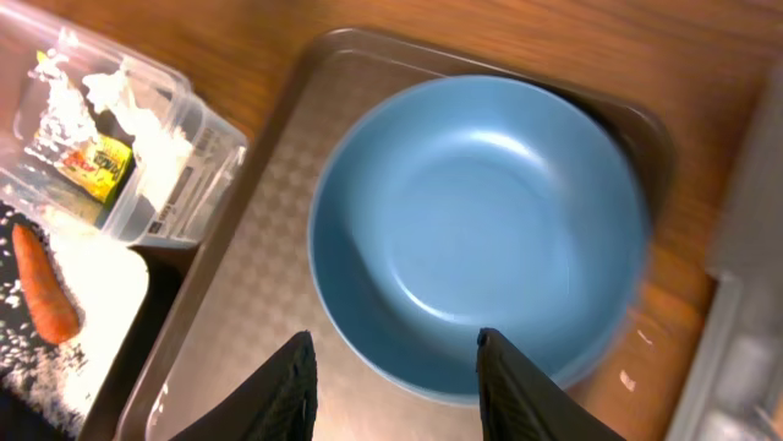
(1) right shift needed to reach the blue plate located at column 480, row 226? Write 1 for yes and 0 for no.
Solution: 1
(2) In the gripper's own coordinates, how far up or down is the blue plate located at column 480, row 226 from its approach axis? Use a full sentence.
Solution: The gripper's vertical error to the blue plate located at column 480, row 226, expressed in its own frame, is 0.053 metres down.
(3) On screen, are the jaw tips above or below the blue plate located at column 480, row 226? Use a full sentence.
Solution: In the image, the jaw tips are below the blue plate located at column 480, row 226.
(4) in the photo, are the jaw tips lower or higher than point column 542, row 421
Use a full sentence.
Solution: The jaw tips are higher in the photo.
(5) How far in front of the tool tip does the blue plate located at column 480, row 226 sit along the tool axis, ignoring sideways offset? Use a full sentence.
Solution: The approach-axis offset between the TCP and the blue plate located at column 480, row 226 is 0.187 metres.
